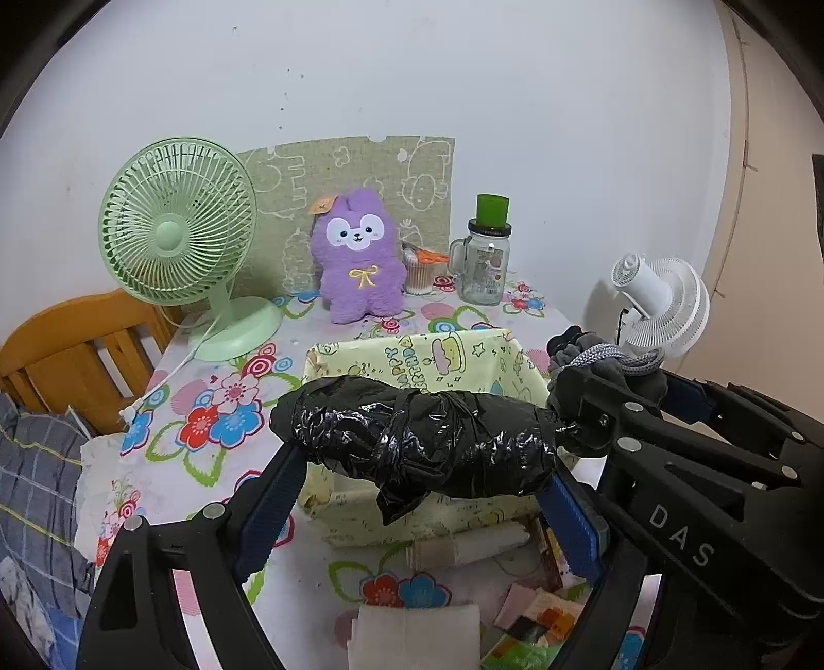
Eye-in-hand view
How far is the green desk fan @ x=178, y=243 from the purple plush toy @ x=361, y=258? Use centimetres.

26.4cm

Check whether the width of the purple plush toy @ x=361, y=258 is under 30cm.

Yes

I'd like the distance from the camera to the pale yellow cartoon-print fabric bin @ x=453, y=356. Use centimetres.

30.4cm

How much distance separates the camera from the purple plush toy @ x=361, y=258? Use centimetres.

45.1cm

